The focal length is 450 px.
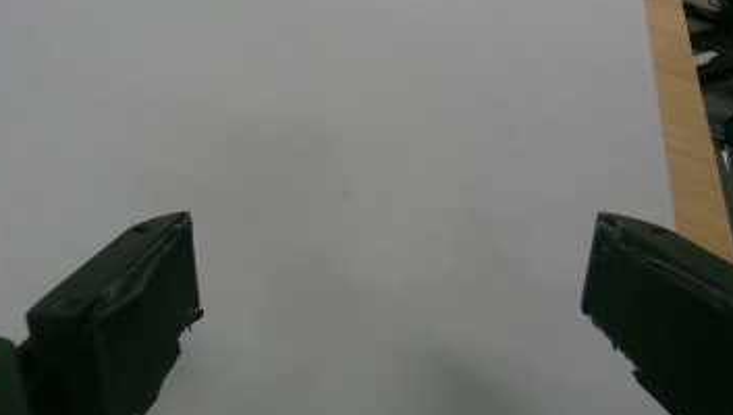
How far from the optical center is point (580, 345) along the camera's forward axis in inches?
5.36

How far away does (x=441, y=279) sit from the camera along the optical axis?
14.0 centimetres

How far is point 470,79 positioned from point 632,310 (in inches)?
5.25

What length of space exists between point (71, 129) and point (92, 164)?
0.02m

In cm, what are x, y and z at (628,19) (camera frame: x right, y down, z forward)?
(13.5, -9.7, 23.7)

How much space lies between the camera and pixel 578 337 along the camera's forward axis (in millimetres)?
138

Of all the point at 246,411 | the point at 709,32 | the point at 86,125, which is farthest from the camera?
the point at 709,32

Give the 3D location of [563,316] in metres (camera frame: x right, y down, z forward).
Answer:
(0.060, 0.033, 0.140)

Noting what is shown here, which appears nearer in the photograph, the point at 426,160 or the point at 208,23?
the point at 426,160

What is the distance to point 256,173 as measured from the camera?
0.495ft

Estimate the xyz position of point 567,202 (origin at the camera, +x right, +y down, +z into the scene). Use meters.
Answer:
(0.072, -0.002, 0.165)

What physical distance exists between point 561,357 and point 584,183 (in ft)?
0.23

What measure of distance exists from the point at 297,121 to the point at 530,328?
10.5 cm

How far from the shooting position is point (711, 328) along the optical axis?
6.5 cm

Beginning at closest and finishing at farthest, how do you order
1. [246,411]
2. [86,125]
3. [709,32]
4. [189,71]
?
[246,411], [86,125], [189,71], [709,32]

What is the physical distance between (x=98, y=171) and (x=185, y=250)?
0.08 metres

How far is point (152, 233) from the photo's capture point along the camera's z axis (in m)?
0.08

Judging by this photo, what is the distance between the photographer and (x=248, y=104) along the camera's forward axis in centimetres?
16.7

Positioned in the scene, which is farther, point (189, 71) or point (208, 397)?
point (189, 71)

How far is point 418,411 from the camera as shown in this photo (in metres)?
0.12

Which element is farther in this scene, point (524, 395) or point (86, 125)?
point (86, 125)

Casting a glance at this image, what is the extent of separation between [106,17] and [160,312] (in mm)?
161

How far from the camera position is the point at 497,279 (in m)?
0.14
